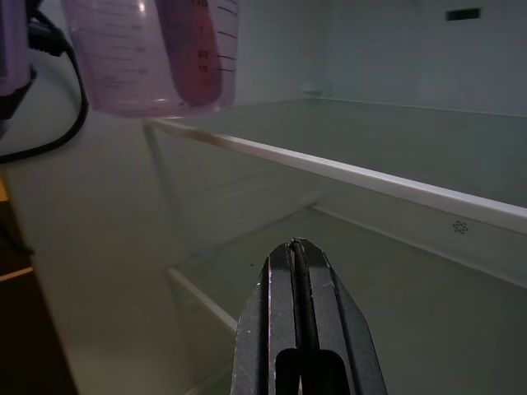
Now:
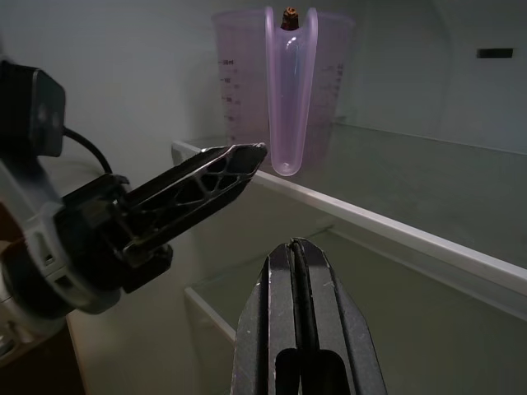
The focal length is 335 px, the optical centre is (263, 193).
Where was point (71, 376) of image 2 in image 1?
[57, 363]
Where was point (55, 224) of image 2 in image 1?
moved
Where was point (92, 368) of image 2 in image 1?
[78, 354]
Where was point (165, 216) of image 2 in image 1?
moved
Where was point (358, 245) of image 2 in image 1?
[341, 218]
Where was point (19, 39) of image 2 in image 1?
out of view
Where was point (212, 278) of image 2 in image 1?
[195, 258]
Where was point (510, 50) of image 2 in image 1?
[477, 10]
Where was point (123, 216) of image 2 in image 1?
moved
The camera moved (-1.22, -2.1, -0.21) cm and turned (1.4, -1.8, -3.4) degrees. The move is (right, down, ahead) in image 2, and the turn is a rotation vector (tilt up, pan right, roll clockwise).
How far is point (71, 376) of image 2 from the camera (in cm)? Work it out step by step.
Match in image 1: (57, 363)
Lens distortion: small
Without the rotation = (57, 363) rotated by (-1.4, 1.8, 3.4) degrees = (59, 358)
Parallax in y = 358 - 376 = -18 px
Pixels from centre = 358 - 193 = 165 px
Depth = (focal length * move down - pixels from centre * move ahead) / parallax = (335 * (-2.1) - 165 * (-0.21)) / (-18) = (-703.5 - (-34.65)) / (-18) = -668.85 / (-18) = 37.2 cm
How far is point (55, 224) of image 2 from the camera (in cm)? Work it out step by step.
Match in image 1: it moved, so can't triangulate
Estimated depth ~ 16.0 cm
